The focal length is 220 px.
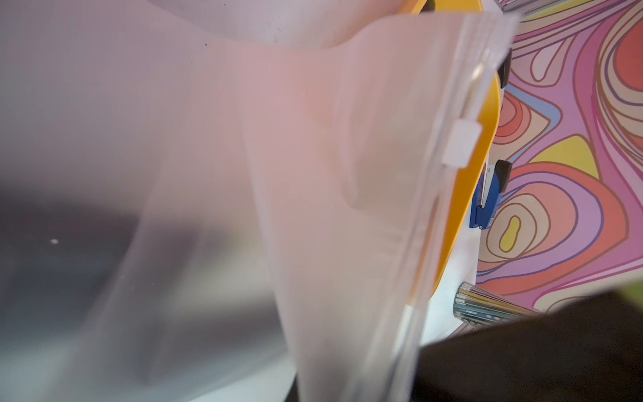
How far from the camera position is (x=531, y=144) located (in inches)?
21.79

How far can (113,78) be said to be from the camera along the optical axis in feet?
0.456

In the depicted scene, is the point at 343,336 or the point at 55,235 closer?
the point at 343,336

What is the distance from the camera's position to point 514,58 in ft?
1.879

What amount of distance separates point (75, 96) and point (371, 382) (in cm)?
19.9

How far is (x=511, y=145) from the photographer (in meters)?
0.585

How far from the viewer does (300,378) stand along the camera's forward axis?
0.204 ft

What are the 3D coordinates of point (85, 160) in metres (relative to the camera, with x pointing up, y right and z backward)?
(0.021, -0.143, -0.135)

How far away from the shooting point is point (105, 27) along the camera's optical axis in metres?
0.135

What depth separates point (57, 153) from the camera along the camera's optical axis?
0.128 meters

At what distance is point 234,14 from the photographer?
17.6cm

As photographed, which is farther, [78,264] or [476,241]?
[476,241]

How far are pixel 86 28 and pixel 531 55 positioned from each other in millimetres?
806

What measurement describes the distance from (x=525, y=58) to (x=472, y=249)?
1.519ft

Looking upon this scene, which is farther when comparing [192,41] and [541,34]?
[541,34]

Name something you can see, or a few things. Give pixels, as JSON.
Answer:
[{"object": "zip-top bag", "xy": [347, 174]}]

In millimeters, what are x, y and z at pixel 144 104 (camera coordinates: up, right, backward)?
(58, -118, -149)

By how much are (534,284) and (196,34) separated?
799 millimetres
